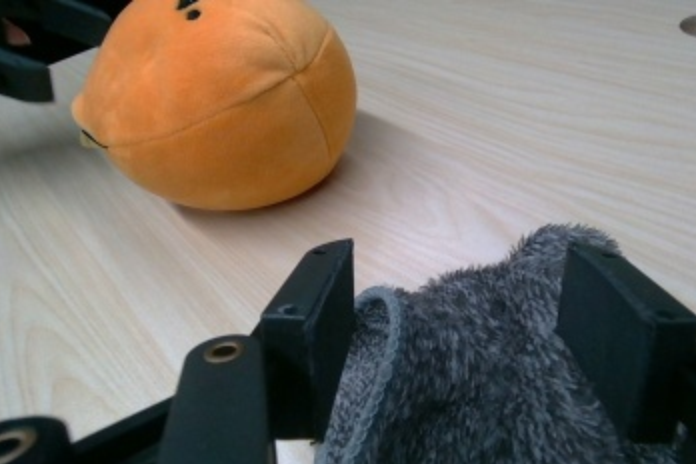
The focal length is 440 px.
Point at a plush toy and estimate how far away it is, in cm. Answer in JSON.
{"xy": [219, 103], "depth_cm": 18.6}
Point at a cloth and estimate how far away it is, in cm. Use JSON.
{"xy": [473, 391], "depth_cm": 10.2}
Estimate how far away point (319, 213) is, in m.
0.23
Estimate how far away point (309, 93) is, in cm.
19.7
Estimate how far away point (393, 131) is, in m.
0.28
